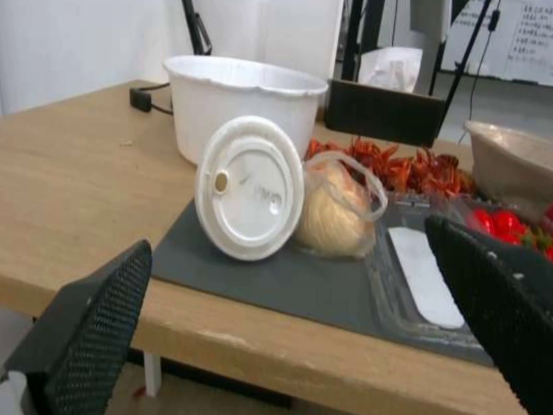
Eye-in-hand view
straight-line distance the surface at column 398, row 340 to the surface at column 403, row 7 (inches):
96.0
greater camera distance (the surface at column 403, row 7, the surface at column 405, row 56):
surface at column 403, row 7
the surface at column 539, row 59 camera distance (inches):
92.9
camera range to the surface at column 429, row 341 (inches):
8.9
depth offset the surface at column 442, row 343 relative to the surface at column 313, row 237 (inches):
-2.2
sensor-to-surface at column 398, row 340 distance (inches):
8.8
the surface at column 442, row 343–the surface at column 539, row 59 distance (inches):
112.0
